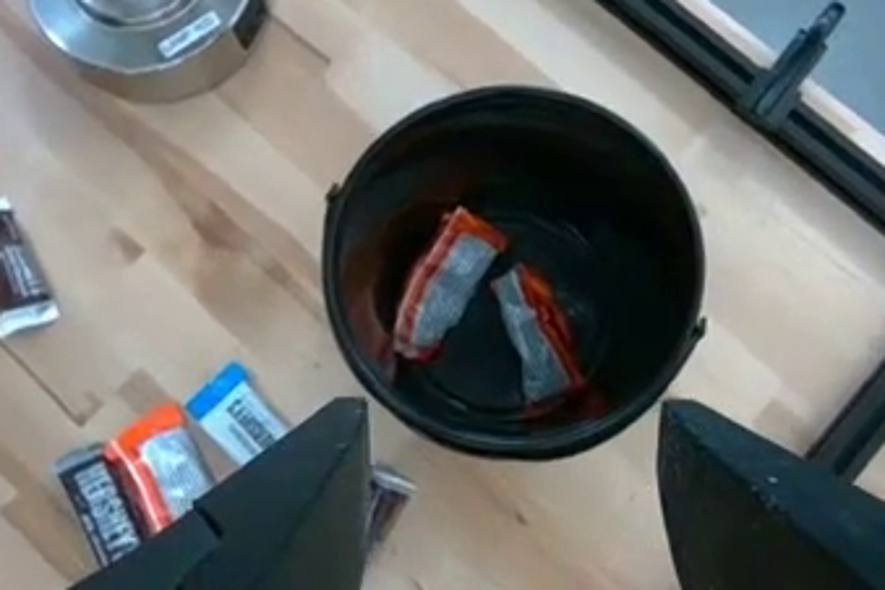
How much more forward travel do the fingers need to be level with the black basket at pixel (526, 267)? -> Projected onto the approach axis, the distance from the fingertips to the black basket at pixel (526, 267) comes to 31.9 centimetres.
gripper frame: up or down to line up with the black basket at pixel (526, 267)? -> For pointing at the black basket at pixel (526, 267), the required vertical shift in the tool frame is down.
